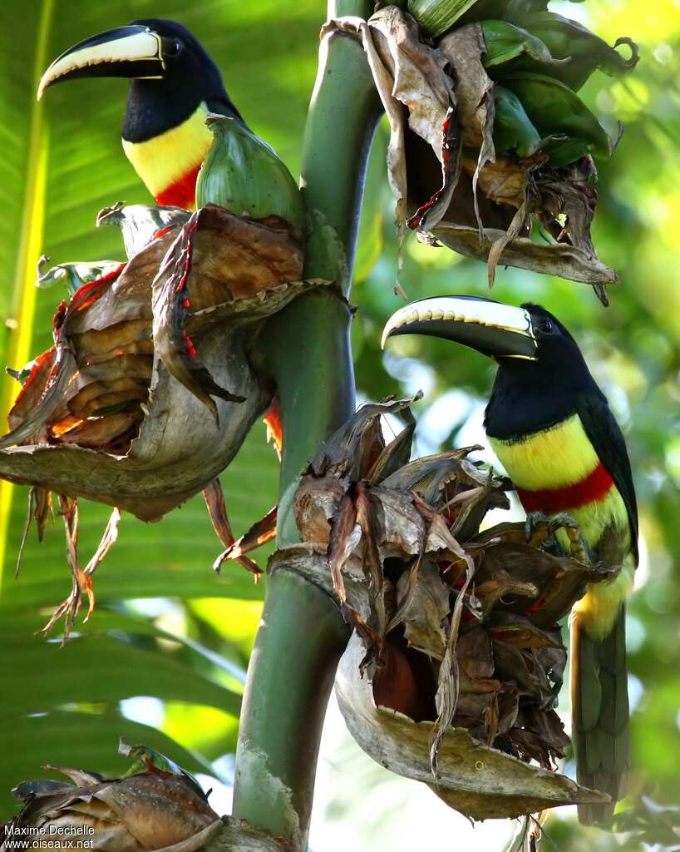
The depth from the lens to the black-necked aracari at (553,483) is 1.27 metres.
